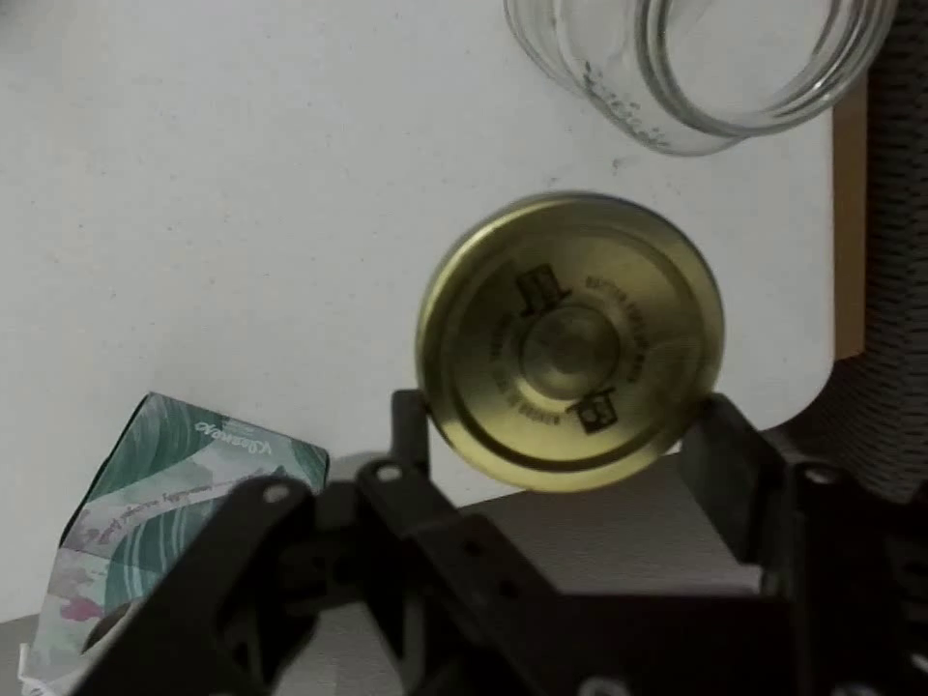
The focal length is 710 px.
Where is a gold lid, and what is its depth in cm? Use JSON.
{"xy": [572, 330], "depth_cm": 15.2}
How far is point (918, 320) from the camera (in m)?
0.48
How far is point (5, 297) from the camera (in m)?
0.39
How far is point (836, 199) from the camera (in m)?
0.41
